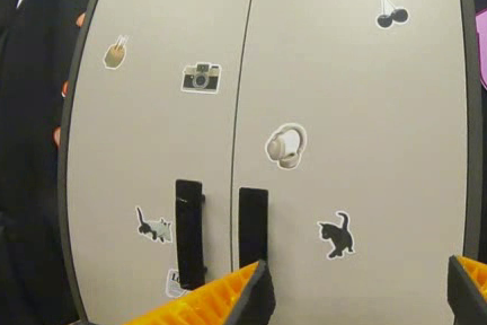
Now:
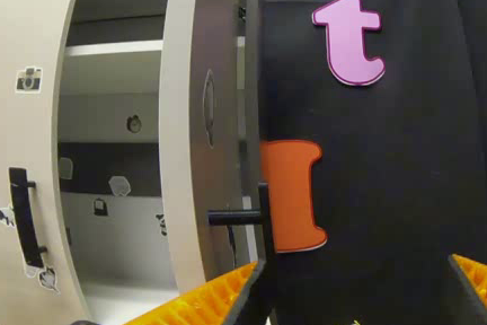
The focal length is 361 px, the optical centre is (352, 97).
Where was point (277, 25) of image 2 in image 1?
hidden
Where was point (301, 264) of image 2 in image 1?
hidden
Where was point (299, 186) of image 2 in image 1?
hidden
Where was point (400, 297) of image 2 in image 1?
out of view
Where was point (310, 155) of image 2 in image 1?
hidden
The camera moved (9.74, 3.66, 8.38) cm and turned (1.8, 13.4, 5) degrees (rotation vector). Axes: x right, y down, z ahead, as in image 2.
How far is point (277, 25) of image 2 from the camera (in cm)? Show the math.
Match in image 1: hidden, so can't triangulate
Depth by eye: about 88.5 cm
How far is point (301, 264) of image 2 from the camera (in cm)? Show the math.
Match in image 1: hidden, so can't triangulate
Depth by eye: about 75.6 cm
